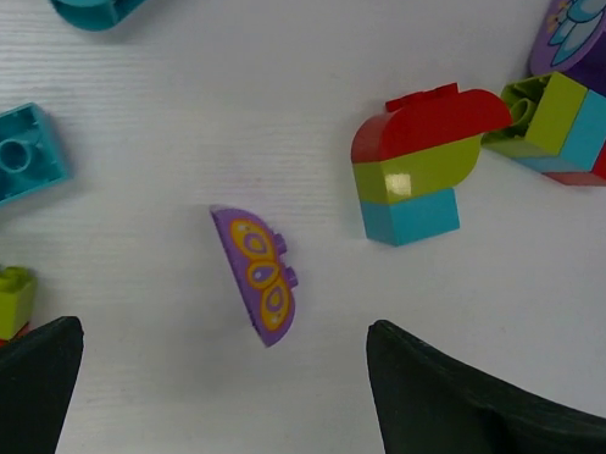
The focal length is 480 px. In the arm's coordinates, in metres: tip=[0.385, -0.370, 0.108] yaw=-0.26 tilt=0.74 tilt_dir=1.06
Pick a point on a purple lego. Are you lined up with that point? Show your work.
Purple lego: at (255, 249)
Where the gripper would land if lowered vertically: (189, 282)
Offset right in the image ≈ 0.024 m
Offset up in the image ≈ 0.019 m
Image right, in the arm's axes = (cos(yaw), sin(yaw)) = (cos(-0.26), sin(-0.26)) = (0.966, -0.257)
Image up, in the arm's axes = (-sin(yaw), cos(yaw)) = (0.257, 0.966)
Move = offset right · image right + offset up · image up = 0.024 · (0.966, -0.257) + 0.019 · (0.257, 0.966) = (0.028, 0.012) m
New position = tip + move = (0.385, -0.370) + (0.028, 0.012) = (0.413, -0.358) m
Distance to move = √(0.028² + 0.012²) = 0.030 m
Lined up (within 0.02 m)? 0.030 ≥ 0.02, so no
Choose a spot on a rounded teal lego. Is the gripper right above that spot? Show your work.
Rounded teal lego: at (92, 1)
Where the gripper would land if lowered vertically: (189, 282)
Offset right in the image ≈ -0.038 m
Offset up in the image ≈ 0.110 m
Image right, in the arm's axes = (cos(yaw), sin(yaw)) = (cos(-0.26), sin(-0.26)) = (0.966, -0.257)
Image up, in the arm's axes = (-sin(yaw), cos(yaw)) = (0.257, 0.966)
Move = offset right · image right + offset up · image up = -0.038 · (0.966, -0.257) + 0.110 · (0.257, 0.966) = (-0.008, 0.116) m
New position = tip + move = (0.385, -0.370) + (-0.008, 0.116) = (0.377, -0.254) m
Distance to move = √((-0.008)² + 0.116²) = 0.116 m
Lined up (within 0.02 m)? 0.116 ≥ 0.02, so no
